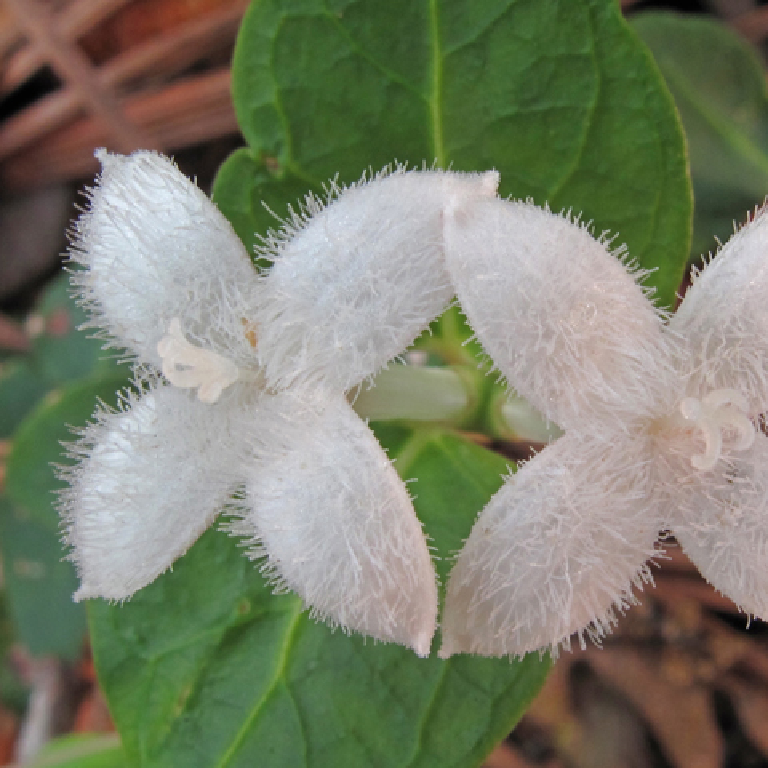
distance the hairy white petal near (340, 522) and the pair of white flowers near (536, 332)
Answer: 6 millimetres
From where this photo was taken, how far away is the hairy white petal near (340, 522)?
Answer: 23 millimetres
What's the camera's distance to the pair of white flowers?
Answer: 24 millimetres
